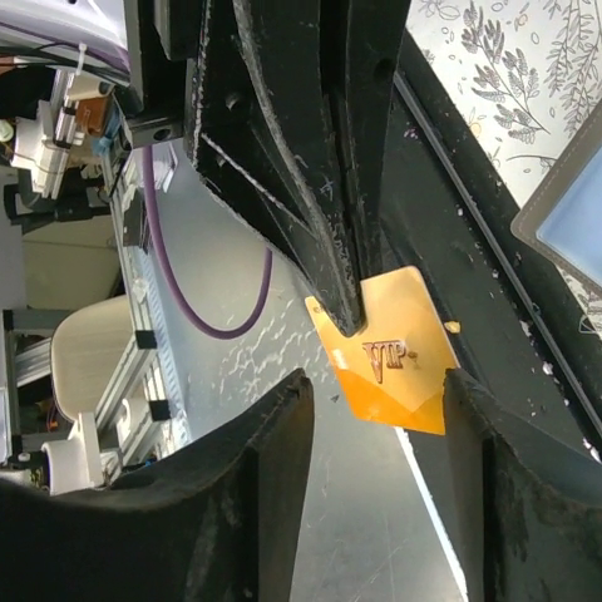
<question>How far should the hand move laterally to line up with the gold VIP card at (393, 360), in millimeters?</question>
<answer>About 4 mm to the right, I think.</answer>
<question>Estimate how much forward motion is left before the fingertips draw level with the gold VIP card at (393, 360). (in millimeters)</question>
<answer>About 16 mm along the axis.</answer>
